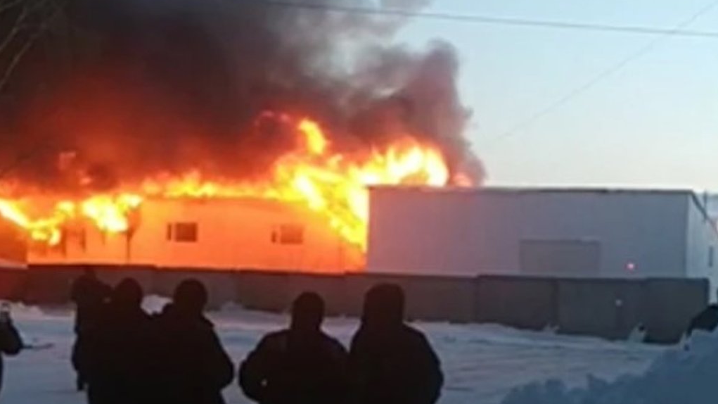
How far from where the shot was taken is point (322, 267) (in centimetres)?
5886

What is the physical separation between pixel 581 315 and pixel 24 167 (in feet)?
66.3

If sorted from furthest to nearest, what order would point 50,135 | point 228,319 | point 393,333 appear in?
point 50,135
point 228,319
point 393,333

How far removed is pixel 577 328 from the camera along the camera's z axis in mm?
46309

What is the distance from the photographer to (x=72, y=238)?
197ft

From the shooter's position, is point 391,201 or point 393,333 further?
point 391,201

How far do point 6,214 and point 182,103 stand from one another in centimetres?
750

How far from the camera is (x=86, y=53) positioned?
5497 centimetres

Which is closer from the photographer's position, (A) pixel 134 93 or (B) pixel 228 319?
(B) pixel 228 319

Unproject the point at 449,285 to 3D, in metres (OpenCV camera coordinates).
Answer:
(2.66, 2.44, 48.27)

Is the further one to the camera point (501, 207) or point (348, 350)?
point (501, 207)

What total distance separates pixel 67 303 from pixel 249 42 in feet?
41.5

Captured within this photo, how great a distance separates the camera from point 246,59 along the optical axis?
58593 mm

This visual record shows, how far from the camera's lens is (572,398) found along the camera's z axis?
13.1m

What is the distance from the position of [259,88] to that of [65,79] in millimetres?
7444

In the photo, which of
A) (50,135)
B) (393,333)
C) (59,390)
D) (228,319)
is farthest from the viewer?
(50,135)

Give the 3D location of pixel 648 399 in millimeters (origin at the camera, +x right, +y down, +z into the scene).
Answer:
(2182, 1490, 12438)

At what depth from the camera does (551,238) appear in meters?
51.2

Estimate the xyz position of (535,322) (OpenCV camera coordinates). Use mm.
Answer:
(5016, 3428, 46792)

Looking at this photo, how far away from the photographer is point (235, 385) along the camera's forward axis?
21.7 metres

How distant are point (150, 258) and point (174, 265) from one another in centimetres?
118

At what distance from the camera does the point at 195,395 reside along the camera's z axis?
373 inches

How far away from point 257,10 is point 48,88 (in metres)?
8.74
